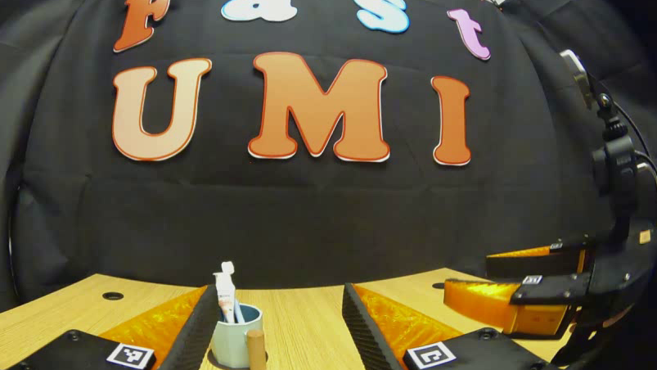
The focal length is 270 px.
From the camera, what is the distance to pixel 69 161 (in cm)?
45.9

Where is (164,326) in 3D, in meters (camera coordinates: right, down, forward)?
(-0.070, 0.075, 0.083)

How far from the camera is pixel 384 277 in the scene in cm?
78.1

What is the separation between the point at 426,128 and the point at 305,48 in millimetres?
462

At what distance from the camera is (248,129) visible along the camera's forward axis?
63.9 cm

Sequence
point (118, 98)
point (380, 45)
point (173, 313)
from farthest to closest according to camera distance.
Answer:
point (380, 45) > point (118, 98) > point (173, 313)

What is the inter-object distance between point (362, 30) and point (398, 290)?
36.23 inches

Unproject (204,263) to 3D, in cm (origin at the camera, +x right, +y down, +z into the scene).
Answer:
(-33.7, 25.5, 63.1)

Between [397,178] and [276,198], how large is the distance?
35.7 cm

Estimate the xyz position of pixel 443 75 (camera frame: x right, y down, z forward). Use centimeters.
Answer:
(42.3, -42.1, 77.5)

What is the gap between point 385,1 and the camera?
719 mm

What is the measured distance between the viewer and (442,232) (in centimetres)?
82.3

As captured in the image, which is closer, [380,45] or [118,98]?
[118,98]

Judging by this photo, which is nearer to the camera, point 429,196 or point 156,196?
point 156,196

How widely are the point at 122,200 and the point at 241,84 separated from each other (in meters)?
0.51

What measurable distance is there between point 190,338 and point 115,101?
81.3 centimetres

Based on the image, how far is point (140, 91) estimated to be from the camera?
558 mm

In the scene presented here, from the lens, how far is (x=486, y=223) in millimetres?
873

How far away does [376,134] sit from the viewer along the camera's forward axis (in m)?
0.72

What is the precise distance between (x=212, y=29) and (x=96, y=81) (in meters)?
0.44

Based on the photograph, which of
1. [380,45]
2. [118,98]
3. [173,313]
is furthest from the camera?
[380,45]

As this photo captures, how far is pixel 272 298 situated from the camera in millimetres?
627

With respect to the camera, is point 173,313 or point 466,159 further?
point 466,159
